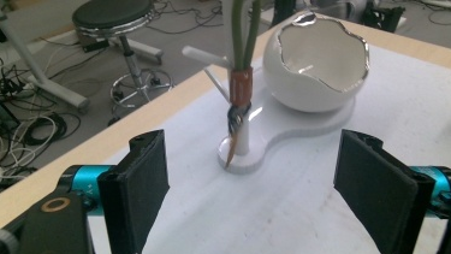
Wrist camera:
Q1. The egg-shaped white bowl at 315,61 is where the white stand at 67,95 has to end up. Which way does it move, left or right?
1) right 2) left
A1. 1

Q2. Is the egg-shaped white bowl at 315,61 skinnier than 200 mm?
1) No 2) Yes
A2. 2

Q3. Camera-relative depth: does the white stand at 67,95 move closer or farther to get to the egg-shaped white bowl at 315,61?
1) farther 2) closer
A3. 2

